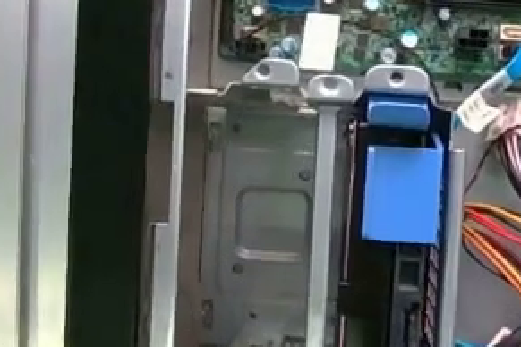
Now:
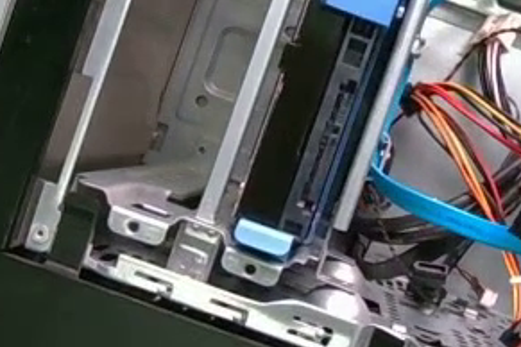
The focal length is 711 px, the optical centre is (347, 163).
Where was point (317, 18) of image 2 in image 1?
[362, 252]
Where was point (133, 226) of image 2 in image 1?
out of view
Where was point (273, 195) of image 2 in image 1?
out of view
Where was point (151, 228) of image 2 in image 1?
out of view
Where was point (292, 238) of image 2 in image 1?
out of view
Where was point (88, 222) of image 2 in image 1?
out of view
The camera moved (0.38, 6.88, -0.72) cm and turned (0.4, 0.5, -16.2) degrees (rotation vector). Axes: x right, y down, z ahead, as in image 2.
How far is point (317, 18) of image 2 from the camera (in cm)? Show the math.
In image 1: (362, 252)
Lens distortion: small
Without the rotation = (362, 252) rotated by (-0.4, -0.5, 16.2) degrees = (330, 257)
Parallax in y = 257 − 18 = 239 px
Pixels from centre = 257 − 163 = 94 px
Depth = (focal length × move down − pixels from centre × move ahead) / parallax = (711 × 6.88 − 94 × (-0.72)) / 239 = (4891.68 − (-67.68)) / 239 = 4959.36 / 239 = 20.8 cm
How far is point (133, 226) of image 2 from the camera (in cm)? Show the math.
In image 1: out of view, so can't triangulate
Depth by eye ≈ 20.5 cm
